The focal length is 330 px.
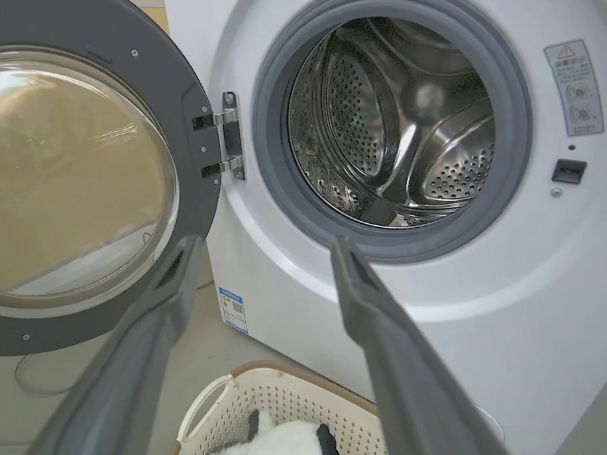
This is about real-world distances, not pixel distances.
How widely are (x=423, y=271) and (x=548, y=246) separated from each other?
0.450ft

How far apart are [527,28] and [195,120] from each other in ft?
1.258

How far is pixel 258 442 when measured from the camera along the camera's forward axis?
1.532 ft

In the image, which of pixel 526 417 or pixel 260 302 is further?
pixel 260 302

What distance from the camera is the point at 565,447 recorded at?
570 mm

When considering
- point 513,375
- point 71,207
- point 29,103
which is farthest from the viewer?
point 513,375

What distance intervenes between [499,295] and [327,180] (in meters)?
0.494

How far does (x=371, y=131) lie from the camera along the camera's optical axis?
0.806 m

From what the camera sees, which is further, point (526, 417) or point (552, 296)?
point (526, 417)

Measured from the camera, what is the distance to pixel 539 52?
30.2 centimetres

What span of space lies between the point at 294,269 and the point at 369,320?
49.4 cm

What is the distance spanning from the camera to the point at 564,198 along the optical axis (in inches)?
13.44

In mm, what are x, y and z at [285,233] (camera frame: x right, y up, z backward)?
(-31, -10, -559)

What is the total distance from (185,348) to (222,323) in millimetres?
111

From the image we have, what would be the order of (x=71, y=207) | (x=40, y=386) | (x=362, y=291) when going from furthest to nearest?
(x=40, y=386) → (x=71, y=207) → (x=362, y=291)

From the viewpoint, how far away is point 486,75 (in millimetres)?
326

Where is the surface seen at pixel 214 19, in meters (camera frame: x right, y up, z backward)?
(-0.122, 0.287, -0.431)

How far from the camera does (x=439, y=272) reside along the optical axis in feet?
1.461

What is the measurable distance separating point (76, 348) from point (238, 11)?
826 millimetres

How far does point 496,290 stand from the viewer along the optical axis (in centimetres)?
41.6

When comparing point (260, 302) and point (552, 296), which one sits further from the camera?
point (260, 302)

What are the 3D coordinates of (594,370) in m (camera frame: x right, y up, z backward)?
(0.319, -0.157, -0.381)

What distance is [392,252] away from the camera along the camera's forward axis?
0.469 m
